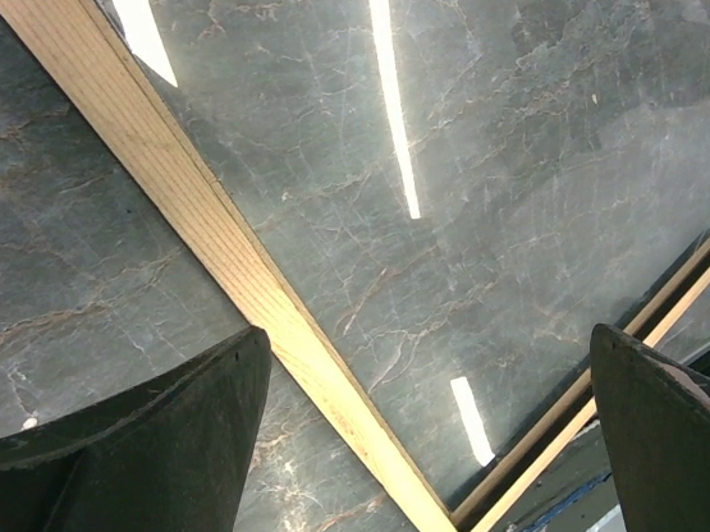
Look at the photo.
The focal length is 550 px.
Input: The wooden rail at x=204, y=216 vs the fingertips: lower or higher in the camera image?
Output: higher
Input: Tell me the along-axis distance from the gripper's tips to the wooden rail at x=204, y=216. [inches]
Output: 1.8 inches
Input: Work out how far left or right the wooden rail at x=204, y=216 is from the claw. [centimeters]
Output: 7.2 centimeters to the left
